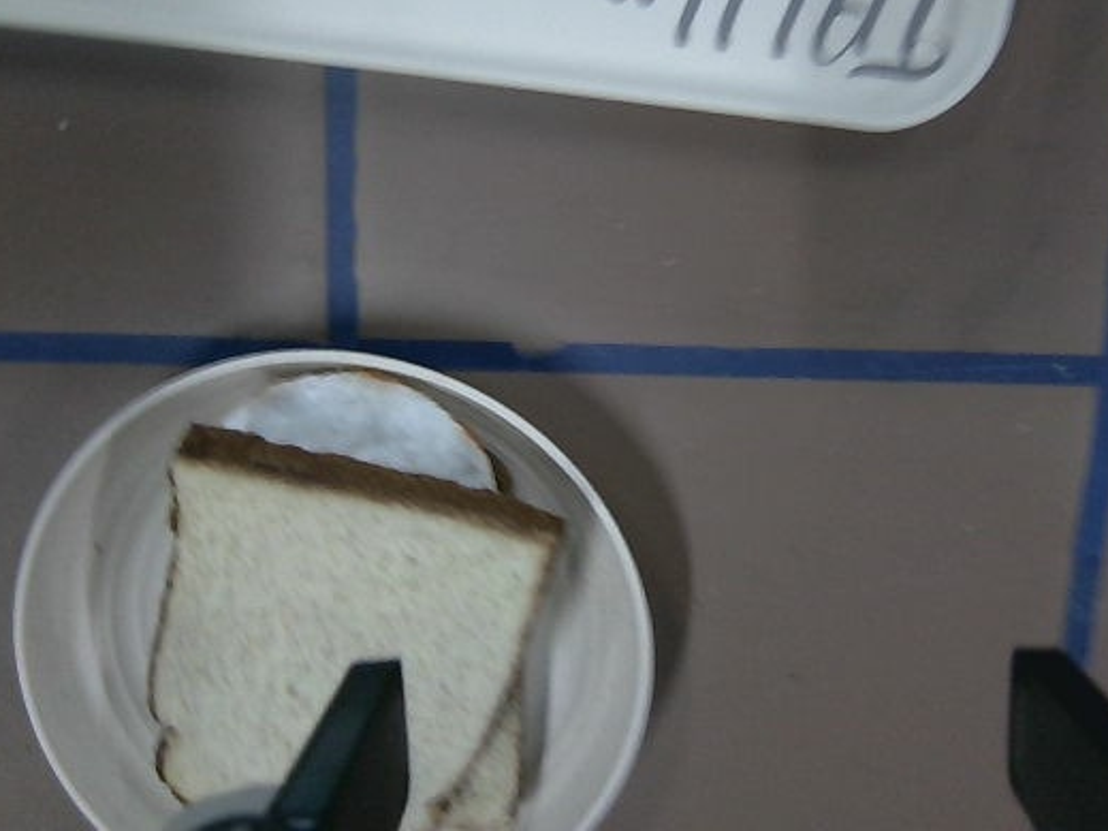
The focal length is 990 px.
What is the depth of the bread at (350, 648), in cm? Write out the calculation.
Physical size ≈ 10.3 cm
Endpoints: (165, 604), (512, 687)
Size in pixels = √((512 − 165)² + (687 − 604)²) = 357 px
Distance from the camera = focal length × physical size / size in pixels = 990 × 10.3 / 357 = 28.6 cm
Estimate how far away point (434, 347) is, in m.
0.319
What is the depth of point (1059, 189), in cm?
30.4
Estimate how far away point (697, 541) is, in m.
0.328
